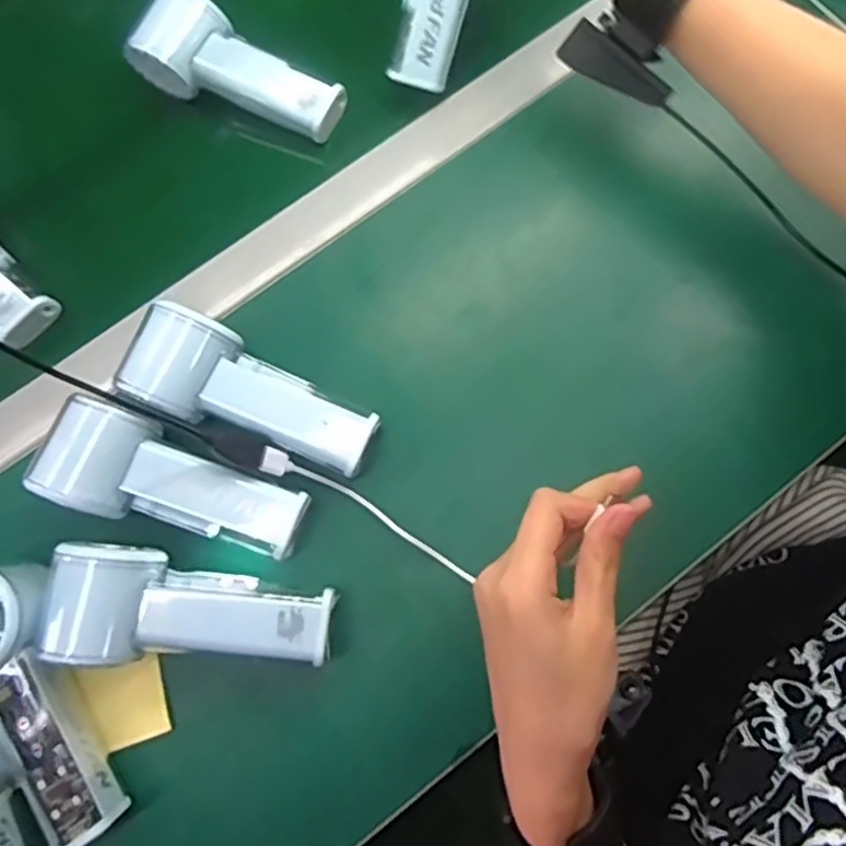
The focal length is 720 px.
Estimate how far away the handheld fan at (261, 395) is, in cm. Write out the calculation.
Endpoints: (132, 341), (370, 445)
Real size ≈ 15.2 cm
Size in the image = √((370 − 132)² + (445 − 341)²) = 260 px
Distance = focal length × real size / size in the image = 720 × 15.2 / 260 = 42.1 cm
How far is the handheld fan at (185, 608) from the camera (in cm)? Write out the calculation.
Endpoints: (43, 601), (331, 621)
Real size ≈ 15.6 cm
Size in the image = √((331 − 43)² + (621 − 601)²) = 289 px
Distance = focal length × real size / size in the image = 720 × 15.6 / 289 = 38.9 cm
